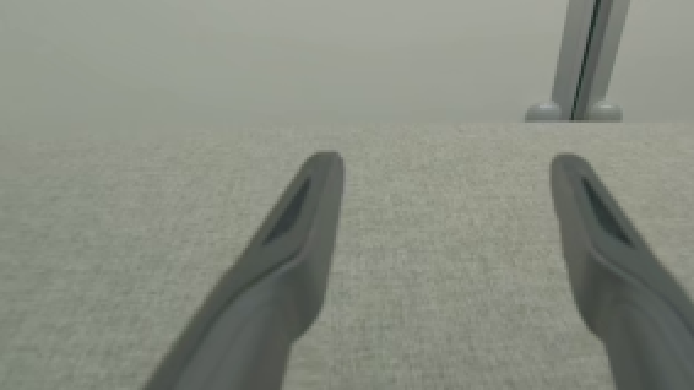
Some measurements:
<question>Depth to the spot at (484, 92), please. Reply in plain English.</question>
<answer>About 56.3 cm from the camera.</answer>
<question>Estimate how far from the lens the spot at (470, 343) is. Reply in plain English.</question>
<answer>Looks like 15.0 cm.</answer>
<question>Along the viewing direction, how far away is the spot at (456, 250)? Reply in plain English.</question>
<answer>Approximately 18.5 cm.</answer>
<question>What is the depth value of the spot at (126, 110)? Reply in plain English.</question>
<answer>The camera is 58.6 cm from the spot at (126, 110).</answer>
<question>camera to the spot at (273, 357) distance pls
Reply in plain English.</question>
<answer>Roughly 7.9 cm from the viewpoint.</answer>
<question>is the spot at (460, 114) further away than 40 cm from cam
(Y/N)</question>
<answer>Y</answer>
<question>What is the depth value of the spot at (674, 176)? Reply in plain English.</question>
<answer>22.1 cm from the camera.</answer>
